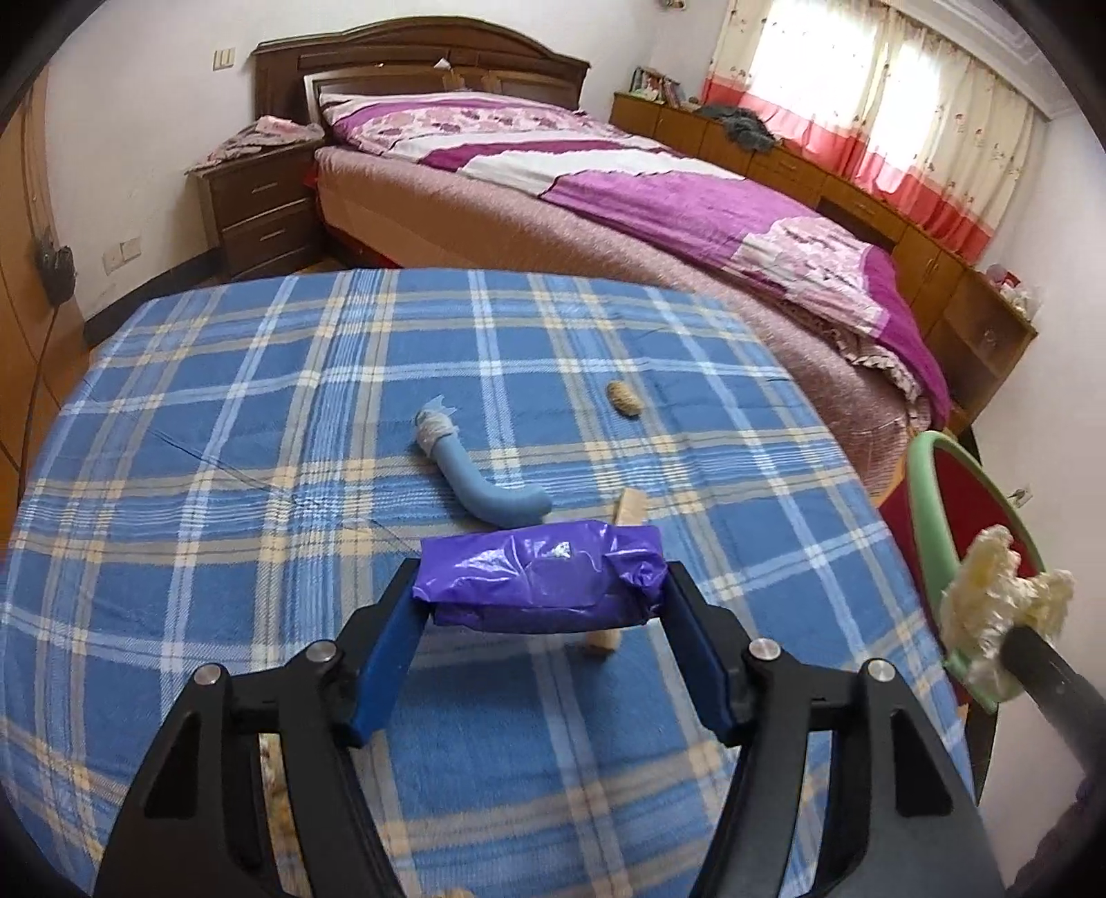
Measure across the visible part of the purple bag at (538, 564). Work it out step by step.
True size ≈ 3.1 cm
Edge pixels: (535, 526), (544, 633)
Size in the image = √((544 - 535)² + (633 - 526)²) = 107 px
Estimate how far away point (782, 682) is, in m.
0.064
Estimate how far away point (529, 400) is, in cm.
22.8
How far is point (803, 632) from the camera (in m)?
0.162
